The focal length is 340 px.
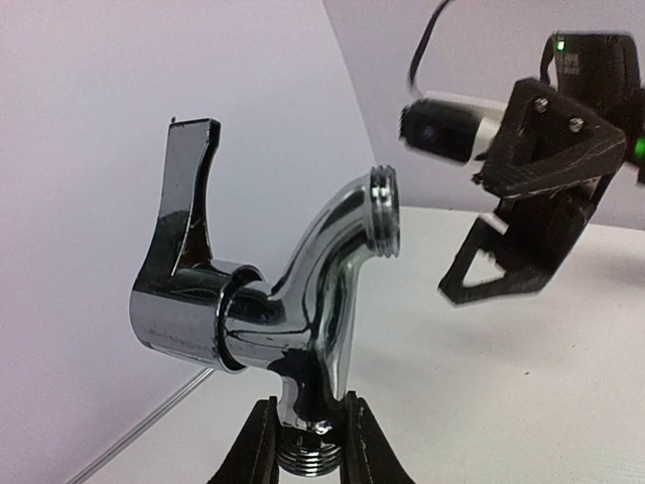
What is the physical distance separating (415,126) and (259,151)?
1.531ft

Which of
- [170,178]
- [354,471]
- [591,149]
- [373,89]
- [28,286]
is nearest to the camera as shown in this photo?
[354,471]

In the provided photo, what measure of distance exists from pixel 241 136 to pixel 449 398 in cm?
55.2

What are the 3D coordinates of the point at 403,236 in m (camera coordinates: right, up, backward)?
(0.200, -0.001, -0.752)

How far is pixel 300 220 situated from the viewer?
0.740 m

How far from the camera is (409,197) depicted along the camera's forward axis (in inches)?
34.71

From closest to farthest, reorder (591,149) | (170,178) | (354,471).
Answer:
(354,471) < (170,178) < (591,149)

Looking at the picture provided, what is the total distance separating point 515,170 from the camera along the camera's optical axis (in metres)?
0.122

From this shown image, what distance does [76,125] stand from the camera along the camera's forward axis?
411 mm

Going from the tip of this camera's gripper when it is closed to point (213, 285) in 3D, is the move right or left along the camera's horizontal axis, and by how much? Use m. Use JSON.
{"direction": "left", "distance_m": 0.024}

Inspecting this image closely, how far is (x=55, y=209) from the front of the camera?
1.335 feet

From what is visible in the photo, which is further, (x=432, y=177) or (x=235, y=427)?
(x=432, y=177)

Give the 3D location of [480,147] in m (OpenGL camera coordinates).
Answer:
(0.110, 0.058, -0.204)

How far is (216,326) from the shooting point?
7.4 cm

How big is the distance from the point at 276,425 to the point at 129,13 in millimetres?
616

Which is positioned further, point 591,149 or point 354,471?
point 591,149

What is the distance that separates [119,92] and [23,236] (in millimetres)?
265

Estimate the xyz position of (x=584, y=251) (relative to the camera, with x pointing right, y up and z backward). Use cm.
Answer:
(48.8, -2.8, -48.8)

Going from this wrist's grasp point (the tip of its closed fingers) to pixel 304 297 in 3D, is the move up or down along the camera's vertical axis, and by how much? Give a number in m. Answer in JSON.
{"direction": "up", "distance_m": 0.039}

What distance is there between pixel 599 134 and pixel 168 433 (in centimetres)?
63.0

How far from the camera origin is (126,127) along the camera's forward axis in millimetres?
468

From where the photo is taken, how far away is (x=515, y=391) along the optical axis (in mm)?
347

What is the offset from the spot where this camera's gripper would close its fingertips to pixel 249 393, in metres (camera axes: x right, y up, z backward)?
(-0.104, -0.199, -0.409)

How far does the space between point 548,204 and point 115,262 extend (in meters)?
0.555

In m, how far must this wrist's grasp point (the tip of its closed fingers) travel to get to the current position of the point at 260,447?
0.030

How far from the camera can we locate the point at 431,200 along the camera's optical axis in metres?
0.827

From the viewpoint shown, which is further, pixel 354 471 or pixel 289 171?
pixel 289 171
